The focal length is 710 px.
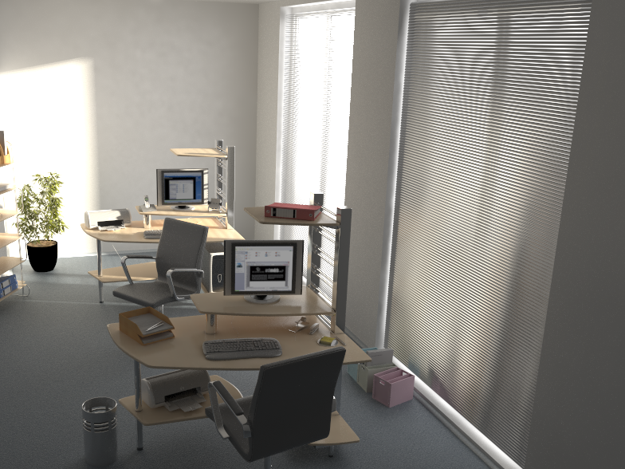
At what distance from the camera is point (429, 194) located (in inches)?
205

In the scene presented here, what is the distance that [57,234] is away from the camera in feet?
25.9

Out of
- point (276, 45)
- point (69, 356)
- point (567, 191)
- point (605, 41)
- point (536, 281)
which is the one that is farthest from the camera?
point (276, 45)

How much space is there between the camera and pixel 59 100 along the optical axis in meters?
7.97

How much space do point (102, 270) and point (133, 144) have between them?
1950mm

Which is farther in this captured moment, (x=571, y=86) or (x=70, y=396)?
(x=70, y=396)

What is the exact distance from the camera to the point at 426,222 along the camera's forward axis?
17.3ft

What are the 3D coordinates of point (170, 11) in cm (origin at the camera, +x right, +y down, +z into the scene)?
(-164, -257, 818)

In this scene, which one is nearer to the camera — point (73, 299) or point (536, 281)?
point (536, 281)

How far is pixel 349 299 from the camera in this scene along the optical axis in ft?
21.2

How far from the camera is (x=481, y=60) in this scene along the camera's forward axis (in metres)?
4.54

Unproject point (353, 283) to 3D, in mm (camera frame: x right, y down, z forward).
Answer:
(368, 442, 6372)

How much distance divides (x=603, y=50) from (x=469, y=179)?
1.37 metres

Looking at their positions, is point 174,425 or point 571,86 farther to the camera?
point 174,425

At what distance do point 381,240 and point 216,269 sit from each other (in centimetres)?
189

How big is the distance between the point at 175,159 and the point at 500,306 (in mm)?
5220

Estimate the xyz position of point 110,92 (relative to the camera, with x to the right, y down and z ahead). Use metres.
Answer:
(-2.34, -1.64, 8.15)

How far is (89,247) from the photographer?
8.51 metres

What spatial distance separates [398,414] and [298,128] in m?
3.93

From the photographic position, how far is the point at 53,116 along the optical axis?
7.99m

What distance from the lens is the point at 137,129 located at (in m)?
8.37

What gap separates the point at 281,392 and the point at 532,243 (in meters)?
1.74

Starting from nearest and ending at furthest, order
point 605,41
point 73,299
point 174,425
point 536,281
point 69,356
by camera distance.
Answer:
point 605,41, point 536,281, point 174,425, point 69,356, point 73,299
